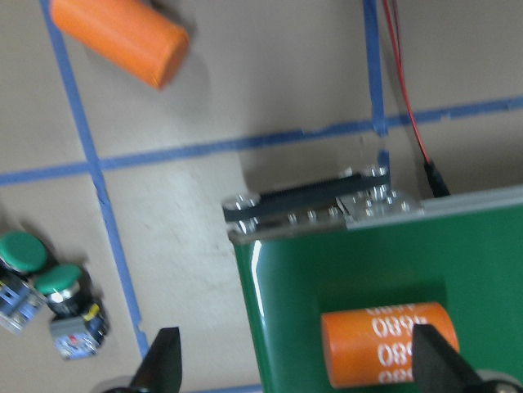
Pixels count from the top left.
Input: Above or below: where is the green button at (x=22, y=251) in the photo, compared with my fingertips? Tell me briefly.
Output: In the photo, the green button at (x=22, y=251) is above the fingertips.
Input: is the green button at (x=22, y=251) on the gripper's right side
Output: No
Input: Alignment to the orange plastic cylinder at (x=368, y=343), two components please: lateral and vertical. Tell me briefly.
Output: Roughly 53 millimetres to the right and 43 millimetres down.
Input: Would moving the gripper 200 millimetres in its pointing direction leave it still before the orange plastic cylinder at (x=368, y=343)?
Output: No
